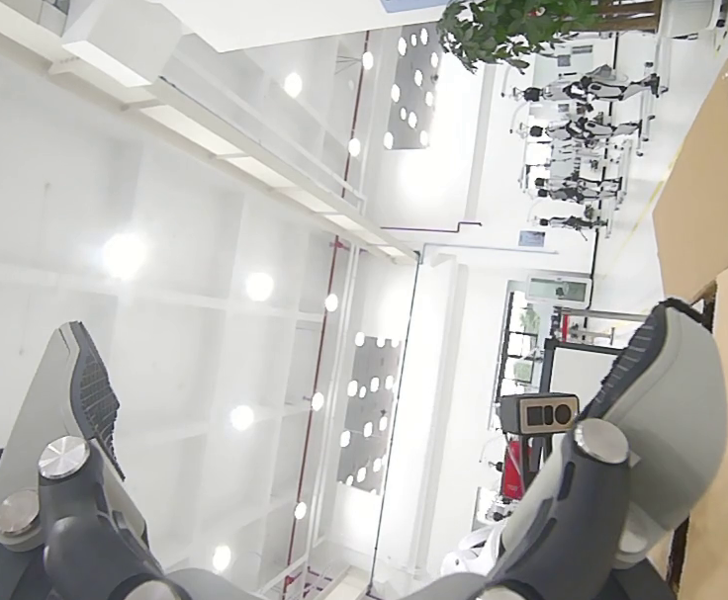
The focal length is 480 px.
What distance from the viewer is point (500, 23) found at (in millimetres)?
3360

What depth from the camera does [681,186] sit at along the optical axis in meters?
0.440

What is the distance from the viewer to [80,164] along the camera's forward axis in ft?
16.785

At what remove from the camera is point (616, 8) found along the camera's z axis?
3.311 meters

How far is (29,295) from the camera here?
4.711 m

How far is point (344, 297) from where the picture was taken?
8519 mm

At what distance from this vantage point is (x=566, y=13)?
319.9 centimetres

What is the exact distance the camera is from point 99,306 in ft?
17.565

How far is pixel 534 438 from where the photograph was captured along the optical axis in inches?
17.14
